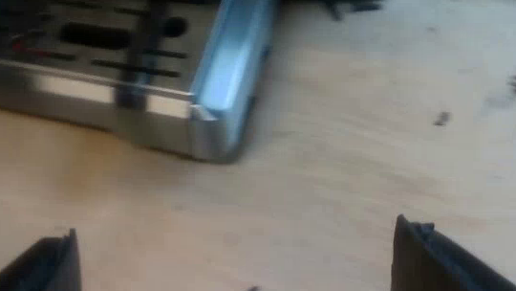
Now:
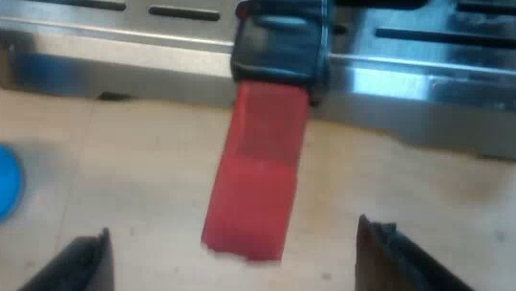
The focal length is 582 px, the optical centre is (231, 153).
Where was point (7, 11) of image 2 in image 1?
out of view
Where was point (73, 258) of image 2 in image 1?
on the gripper
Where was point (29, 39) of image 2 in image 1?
out of view
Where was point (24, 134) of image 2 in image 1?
out of view
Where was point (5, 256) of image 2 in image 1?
out of view
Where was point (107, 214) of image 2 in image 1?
out of view
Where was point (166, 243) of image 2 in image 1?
out of view
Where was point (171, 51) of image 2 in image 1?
out of view
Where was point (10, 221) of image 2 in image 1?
out of view
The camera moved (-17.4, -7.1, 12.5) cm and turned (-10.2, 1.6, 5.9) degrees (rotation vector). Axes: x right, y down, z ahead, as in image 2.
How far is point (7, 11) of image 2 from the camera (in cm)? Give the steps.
Same point in image 1: out of view, so can't triangulate
Depth by eye: about 30.3 cm
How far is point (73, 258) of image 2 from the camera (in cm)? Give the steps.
Same point in image 1: it moves with the camera, so can't triangulate
Depth by eye: about 10.7 cm
